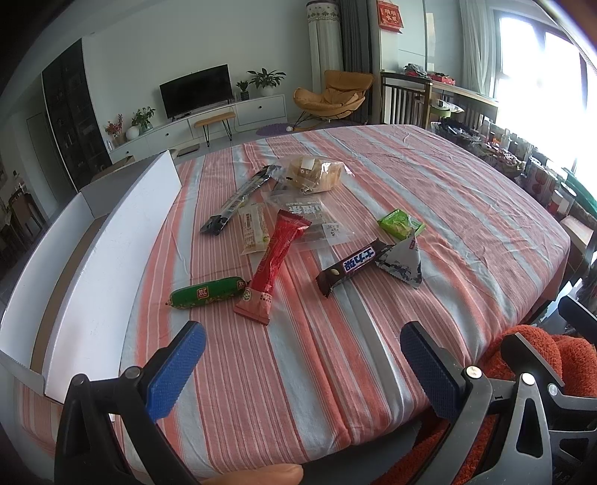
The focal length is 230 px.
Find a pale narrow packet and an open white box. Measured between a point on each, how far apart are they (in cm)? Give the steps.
Pale narrow packet: pixel (254, 230), depth ≈ 31.3 cm
Open white box: pixel (112, 243), depth ≈ 22.2 cm
Difference across the image ≈ 17.9 cm
Depth difference = 31.3 - 22.2 = 9.1 cm
Distance = sqrt(difference across the image^2 + depth difference^2) = sqrt(17.9^2 + 9.1^2) = 20.1 cm
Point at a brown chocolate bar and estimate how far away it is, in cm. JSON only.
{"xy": [355, 267], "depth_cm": 25.1}
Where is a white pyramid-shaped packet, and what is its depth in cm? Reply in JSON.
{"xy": [401, 263], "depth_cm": 24.9}
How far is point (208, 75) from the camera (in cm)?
205.7
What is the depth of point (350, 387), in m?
0.178
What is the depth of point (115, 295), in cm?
21.4
